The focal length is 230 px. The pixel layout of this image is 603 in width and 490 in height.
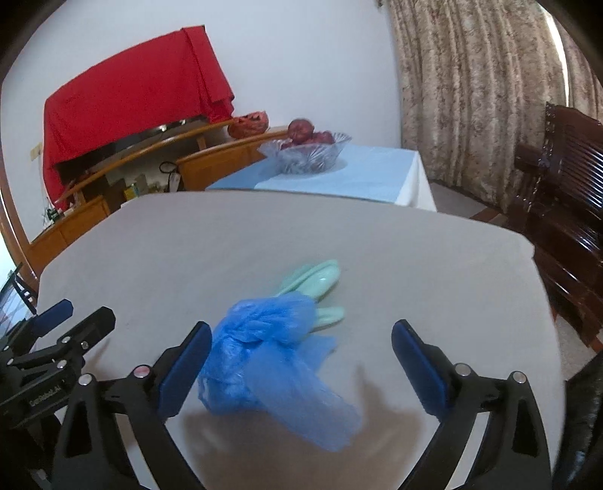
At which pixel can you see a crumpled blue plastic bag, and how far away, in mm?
(271, 349), 126 mm

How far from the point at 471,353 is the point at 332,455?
140 mm

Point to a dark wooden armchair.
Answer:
(564, 189)

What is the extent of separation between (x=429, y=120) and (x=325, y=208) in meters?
2.005

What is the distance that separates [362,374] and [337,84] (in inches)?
82.57

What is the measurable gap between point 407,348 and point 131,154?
1.310 metres

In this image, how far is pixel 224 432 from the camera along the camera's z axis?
0.428 feet

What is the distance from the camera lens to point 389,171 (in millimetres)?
557

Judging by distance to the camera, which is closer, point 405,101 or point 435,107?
point 435,107

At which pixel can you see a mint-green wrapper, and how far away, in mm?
[316,283], 218 mm

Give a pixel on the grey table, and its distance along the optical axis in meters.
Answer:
[413, 264], 0.253 meters

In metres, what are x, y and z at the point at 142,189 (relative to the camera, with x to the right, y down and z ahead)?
(-0.990, -0.423, 1.151)

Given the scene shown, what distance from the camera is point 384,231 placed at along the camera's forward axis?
1.045 feet

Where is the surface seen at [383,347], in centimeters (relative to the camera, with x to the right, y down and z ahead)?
(6.8, 7.6, 17.6)

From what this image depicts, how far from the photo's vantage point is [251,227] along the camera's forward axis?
38.3 centimetres

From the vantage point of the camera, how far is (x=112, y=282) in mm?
311

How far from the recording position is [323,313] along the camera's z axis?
19.6 centimetres

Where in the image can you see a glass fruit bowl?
(306, 154)

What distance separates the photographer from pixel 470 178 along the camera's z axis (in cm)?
151.5

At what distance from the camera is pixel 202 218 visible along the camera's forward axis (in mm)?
456

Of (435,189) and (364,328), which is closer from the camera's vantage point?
(364,328)

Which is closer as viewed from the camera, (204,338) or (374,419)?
(204,338)
